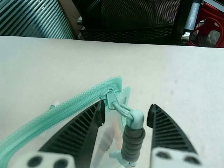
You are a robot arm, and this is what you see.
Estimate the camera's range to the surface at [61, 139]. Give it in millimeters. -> Approximately 91 millimeters.
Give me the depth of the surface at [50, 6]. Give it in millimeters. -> Approximately 1048 millimeters.
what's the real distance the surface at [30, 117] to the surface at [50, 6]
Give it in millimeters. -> Approximately 961 millimeters.
